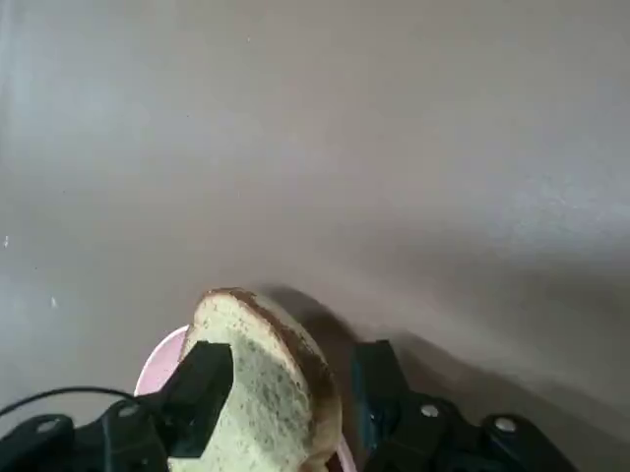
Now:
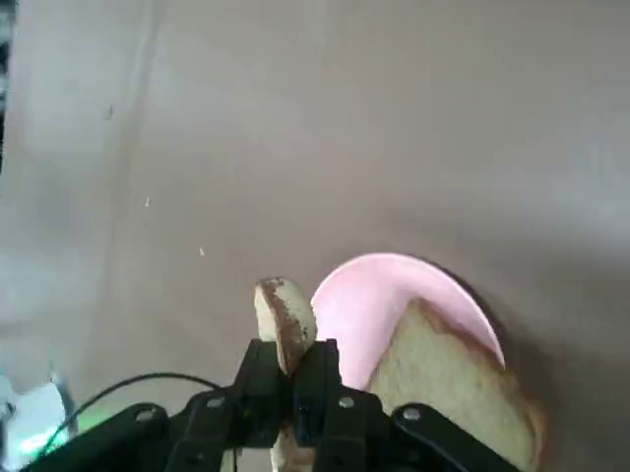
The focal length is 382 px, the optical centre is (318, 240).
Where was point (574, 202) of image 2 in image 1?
[463, 239]
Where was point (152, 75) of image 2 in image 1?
[15, 88]
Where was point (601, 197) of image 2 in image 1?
[501, 231]
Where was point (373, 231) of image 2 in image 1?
[221, 281]
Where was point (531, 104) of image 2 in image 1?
[400, 96]
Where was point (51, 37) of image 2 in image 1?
out of view
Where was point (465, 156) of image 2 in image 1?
[323, 174]
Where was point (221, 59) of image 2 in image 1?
[76, 65]
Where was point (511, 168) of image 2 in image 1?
[379, 190]
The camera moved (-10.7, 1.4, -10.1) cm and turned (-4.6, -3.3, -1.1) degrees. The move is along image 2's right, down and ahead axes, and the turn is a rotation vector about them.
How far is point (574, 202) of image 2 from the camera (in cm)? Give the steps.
Same point in image 1: (463, 239)
Lens distortion: small
Without the rotation = (463, 239) rotated by (4.6, 3.3, 1.1) degrees = (490, 211)
Disparity in x = 490 - 574 = -84 px
Pixels from centre = 490 - 318 = 172 px
Depth = (focal length * move right - pixels from centre * move ahead) / disparity = (382 * (-10.7) - 172 * (-10.1)) / (-84) = (-4087.4 - (-1737.2)) / (-84) = -2350.2 / (-84) = 28.0 cm
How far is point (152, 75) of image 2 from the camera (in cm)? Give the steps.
Same point in image 1: (15, 88)
Lens distortion: small
Without the rotation = (15, 88) rotated by (4.6, 3.3, 1.1) degrees = (43, 53)
Disparity in x = 43 - 152 = -109 px
Pixels from centre = 43 - 318 = -275 px
Depth = (focal length * move right - pixels from centre * move ahead) / disparity = (382 * (-10.7) - (-275) * (-10.1)) / (-109) = (-4087.4 - 2777.5) / (-109) = -6864.9 / (-109) = 63.0 cm
